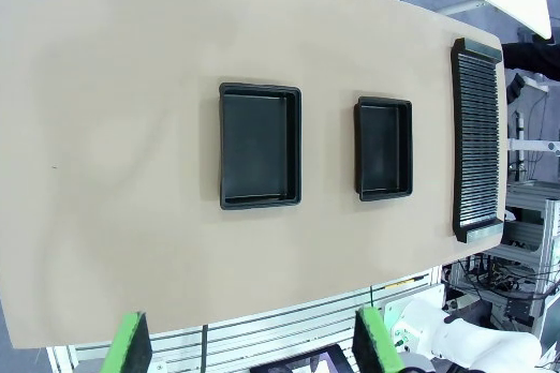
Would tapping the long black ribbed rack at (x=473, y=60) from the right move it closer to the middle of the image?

yes

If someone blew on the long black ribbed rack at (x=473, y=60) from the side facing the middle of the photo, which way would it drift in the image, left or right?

right

